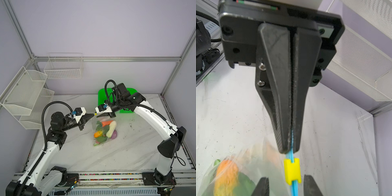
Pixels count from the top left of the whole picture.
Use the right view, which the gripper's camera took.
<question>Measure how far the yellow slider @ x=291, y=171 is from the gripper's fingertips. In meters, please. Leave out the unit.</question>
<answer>0.013</answer>
